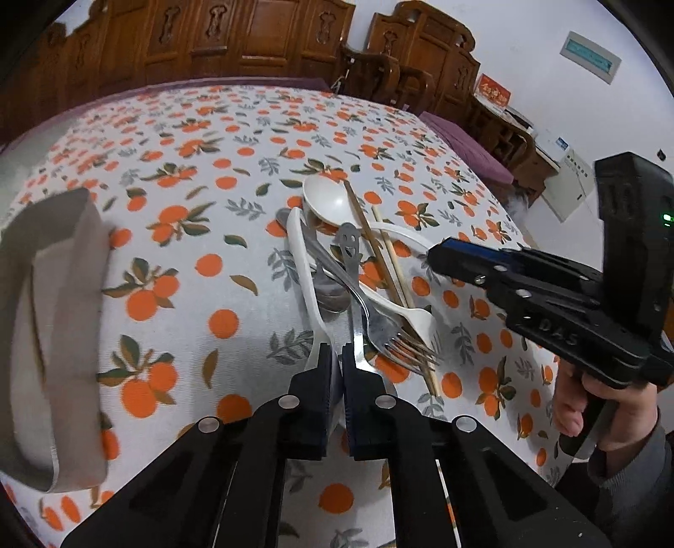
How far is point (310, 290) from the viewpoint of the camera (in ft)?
0.569

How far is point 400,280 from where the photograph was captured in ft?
0.714

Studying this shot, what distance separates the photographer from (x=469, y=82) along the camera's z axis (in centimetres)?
99.7

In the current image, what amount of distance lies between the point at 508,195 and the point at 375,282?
1.197m

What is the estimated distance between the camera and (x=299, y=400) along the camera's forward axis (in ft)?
0.258

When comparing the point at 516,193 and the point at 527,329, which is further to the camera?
the point at 516,193

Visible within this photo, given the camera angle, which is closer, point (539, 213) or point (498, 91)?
point (498, 91)

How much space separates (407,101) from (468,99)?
79.8cm

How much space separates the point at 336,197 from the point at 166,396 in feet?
0.689

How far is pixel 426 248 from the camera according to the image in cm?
24.2

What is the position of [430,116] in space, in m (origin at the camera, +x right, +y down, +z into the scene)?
(0.460, -0.828, 1.005)

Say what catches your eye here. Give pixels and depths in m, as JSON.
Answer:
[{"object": "metal fork", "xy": [379, 324], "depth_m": 0.179}, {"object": "white plastic spoon", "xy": [303, 261], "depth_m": 0.186}]

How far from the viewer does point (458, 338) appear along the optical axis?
204 mm

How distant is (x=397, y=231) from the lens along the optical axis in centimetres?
23.7

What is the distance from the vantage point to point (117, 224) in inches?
6.58

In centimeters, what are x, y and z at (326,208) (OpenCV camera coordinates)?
(-0.9, -6.9, 22.1)

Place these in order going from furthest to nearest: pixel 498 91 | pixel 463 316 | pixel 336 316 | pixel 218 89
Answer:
pixel 498 91 > pixel 218 89 > pixel 463 316 > pixel 336 316

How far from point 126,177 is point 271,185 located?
0.572ft
